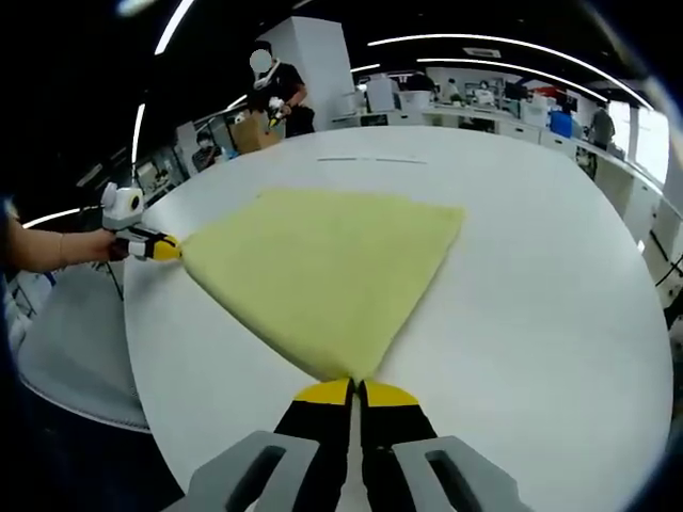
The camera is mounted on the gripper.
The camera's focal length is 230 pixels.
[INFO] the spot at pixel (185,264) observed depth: 27.5 cm
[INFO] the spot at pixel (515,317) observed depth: 13.5 cm
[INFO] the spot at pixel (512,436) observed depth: 7.8 cm
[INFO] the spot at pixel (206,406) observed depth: 12.0 cm
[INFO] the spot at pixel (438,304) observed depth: 15.9 cm
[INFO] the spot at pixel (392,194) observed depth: 30.3 cm
